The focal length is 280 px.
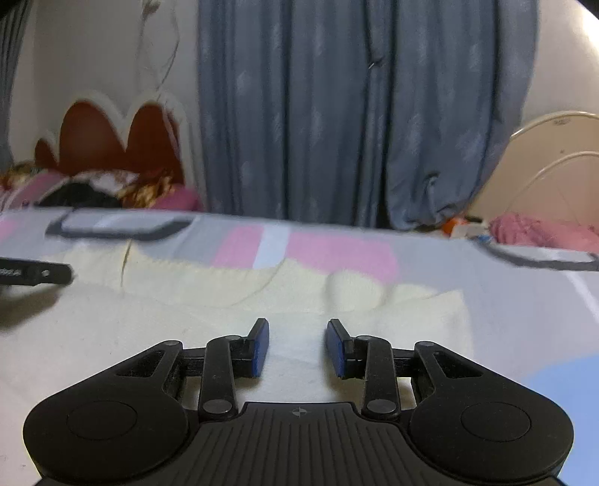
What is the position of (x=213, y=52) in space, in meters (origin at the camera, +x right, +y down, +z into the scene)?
(-0.332, -0.795, 0.807)

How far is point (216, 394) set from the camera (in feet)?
0.202

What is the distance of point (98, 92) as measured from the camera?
965 millimetres

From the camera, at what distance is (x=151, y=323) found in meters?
0.159

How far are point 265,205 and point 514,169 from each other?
1.074 meters

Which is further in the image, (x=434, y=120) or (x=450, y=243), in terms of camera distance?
(x=434, y=120)

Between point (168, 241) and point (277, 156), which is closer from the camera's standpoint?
point (168, 241)

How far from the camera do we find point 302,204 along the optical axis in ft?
3.632

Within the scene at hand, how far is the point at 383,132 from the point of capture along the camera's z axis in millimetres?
915

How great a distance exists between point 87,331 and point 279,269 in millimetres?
151

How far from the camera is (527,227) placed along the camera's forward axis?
0.914 meters

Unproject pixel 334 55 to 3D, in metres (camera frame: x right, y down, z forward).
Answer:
(0.123, -0.735, 0.800)

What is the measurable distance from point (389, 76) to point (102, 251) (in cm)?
100.9

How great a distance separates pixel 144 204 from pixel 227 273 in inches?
38.04

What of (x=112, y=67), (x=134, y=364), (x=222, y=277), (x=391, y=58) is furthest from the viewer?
(x=112, y=67)

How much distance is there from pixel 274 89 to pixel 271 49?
0.158 metres

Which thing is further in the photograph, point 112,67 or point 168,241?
point 112,67

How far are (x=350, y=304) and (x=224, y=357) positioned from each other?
0.367 ft

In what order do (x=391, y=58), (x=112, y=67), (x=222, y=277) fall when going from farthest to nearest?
1. (x=112, y=67)
2. (x=391, y=58)
3. (x=222, y=277)

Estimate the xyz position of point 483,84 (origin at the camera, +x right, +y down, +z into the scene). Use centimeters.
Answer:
(67.6, -64.7, 70.6)

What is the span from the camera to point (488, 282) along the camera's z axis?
194 millimetres

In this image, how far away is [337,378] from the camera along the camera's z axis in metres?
0.131
